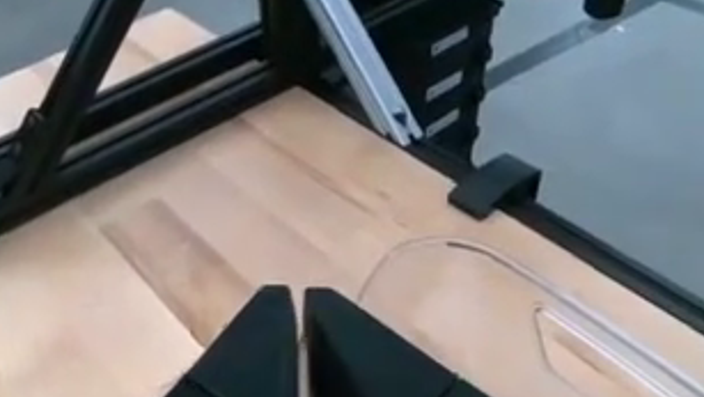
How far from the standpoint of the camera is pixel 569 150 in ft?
5.978

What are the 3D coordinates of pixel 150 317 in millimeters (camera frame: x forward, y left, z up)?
(397, 111, -66)

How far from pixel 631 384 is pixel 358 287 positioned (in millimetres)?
140

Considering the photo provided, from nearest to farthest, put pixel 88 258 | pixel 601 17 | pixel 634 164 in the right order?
pixel 88 258 < pixel 601 17 < pixel 634 164

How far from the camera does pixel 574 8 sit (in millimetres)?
2339

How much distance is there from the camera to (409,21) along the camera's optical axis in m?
0.616

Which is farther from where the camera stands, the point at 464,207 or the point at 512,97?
the point at 512,97

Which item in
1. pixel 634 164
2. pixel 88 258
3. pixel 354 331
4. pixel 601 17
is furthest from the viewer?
pixel 634 164

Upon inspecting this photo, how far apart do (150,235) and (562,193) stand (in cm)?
138.8

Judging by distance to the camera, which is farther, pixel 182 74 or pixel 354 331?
pixel 182 74

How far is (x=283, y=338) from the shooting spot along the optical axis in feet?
0.282

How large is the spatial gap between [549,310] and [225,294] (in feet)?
0.563

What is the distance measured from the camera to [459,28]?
0.660 m

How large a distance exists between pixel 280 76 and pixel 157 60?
114 mm

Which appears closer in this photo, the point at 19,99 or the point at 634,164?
the point at 19,99

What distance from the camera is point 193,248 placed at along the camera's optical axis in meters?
0.436

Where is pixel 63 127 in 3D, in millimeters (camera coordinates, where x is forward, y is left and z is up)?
(438, 178, 44)

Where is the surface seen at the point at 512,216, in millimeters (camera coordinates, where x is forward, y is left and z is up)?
(460, -93, -11)

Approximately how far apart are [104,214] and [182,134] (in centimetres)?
8.7

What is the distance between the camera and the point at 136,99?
1.718ft

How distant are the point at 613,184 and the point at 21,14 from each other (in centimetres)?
198.8

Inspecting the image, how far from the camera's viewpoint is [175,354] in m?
0.379

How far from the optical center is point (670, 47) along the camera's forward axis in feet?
7.132
